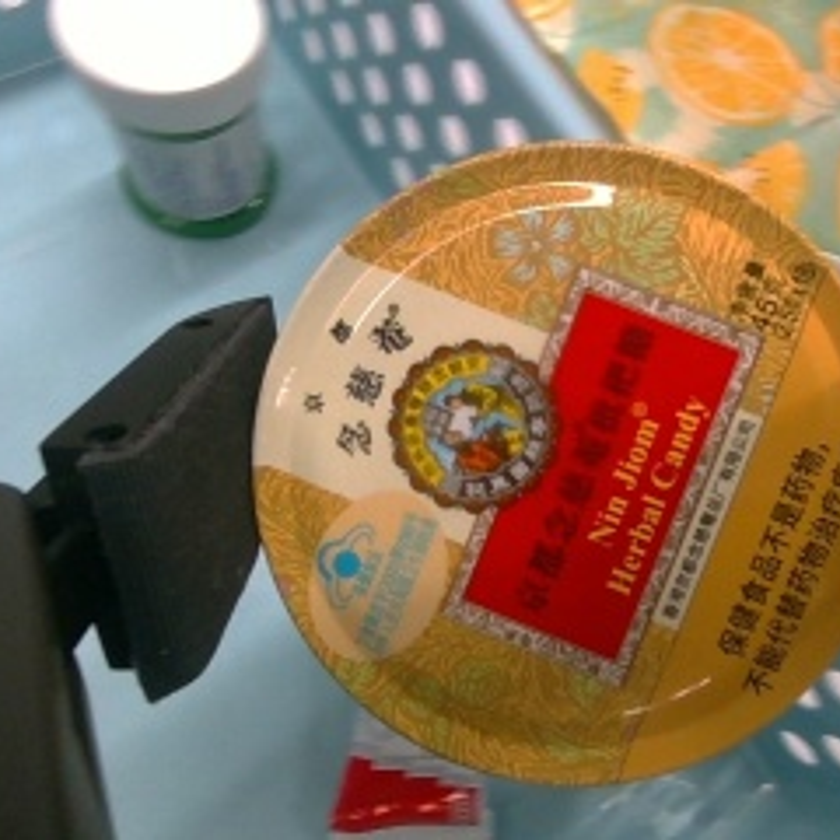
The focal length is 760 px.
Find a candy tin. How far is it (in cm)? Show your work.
Location: (575, 439)
Endpoints: (575, 145), (575, 782)
Apparent size = 782 - 145 = 637 px
Actual size ≈ 6.4 cm
Depth = focal length · actual size / apparent size = 760 · 6.4 / 637 = 7.6 cm
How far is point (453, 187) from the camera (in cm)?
7.6
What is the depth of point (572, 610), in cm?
7.6
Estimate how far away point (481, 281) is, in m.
0.076
